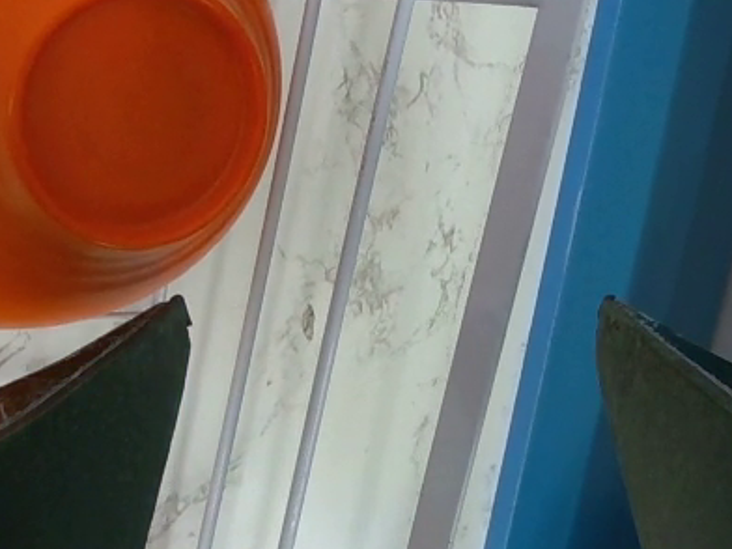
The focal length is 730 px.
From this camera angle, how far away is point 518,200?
0.14 meters

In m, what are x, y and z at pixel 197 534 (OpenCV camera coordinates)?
(-0.058, 0.090, 0.263)

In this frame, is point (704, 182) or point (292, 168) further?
point (704, 182)

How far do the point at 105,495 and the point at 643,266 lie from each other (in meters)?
0.34

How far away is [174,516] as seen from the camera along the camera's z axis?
0.25 meters

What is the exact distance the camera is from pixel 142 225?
5.17 inches

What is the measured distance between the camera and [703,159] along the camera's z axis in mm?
407

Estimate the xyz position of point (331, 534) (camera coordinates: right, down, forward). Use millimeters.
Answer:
(-14, 107, 310)

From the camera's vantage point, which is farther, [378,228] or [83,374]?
[378,228]

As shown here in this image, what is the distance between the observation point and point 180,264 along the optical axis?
0.15m

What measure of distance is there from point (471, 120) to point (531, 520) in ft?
0.73

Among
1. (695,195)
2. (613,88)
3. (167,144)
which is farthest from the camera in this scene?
(695,195)

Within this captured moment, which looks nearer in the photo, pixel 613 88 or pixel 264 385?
pixel 264 385

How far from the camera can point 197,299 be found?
23.4 centimetres

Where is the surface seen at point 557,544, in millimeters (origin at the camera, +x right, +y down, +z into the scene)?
(108, 152, 419)

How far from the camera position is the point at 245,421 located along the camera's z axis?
0.26 meters

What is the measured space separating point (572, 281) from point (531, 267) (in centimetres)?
2.3

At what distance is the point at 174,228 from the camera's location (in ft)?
0.45

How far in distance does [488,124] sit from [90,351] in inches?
8.50

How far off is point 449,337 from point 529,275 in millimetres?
56

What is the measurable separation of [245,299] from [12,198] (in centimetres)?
13.2

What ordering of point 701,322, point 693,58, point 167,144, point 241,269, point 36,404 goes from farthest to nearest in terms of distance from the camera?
point 701,322, point 693,58, point 241,269, point 167,144, point 36,404

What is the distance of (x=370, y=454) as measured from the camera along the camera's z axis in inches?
12.25
